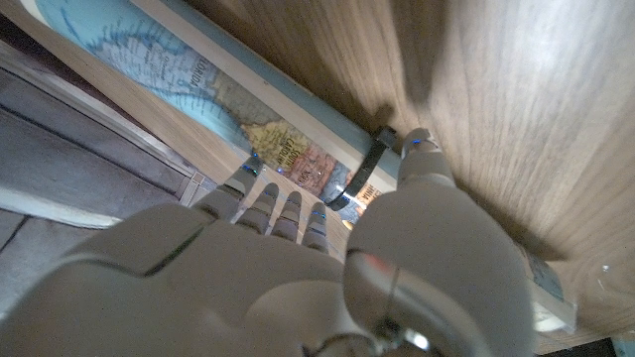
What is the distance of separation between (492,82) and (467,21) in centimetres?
3.4

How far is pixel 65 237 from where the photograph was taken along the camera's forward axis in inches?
16.04

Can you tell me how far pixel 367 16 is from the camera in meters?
0.115

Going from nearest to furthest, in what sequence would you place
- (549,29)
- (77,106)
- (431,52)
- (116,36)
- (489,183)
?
(549,29), (431,52), (116,36), (489,183), (77,106)

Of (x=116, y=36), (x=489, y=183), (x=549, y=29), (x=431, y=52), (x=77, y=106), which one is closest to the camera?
(x=549, y=29)

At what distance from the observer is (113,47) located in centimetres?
13.9

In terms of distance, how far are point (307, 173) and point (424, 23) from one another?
9.9 centimetres

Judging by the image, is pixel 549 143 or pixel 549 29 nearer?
pixel 549 29

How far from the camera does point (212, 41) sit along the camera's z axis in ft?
0.442

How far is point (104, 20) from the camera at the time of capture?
132 millimetres

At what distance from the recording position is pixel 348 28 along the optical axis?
124 mm

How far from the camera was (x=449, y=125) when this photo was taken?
14.6 cm

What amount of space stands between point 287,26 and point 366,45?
53 millimetres

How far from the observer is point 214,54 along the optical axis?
5.33 inches

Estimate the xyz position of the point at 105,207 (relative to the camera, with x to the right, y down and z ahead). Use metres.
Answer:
(-0.435, 0.041, 0.449)

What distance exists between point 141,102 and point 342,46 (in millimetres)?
402

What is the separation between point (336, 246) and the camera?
603 mm

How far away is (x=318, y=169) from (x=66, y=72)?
535 mm

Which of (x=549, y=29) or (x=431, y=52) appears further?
(x=431, y=52)

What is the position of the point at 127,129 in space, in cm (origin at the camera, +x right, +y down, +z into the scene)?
(-40.4, -11.1, 46.4)

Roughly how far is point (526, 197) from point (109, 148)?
2.122ft

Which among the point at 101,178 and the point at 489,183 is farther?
the point at 101,178

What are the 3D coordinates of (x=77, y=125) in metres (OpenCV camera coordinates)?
(-0.443, -0.103, 0.404)
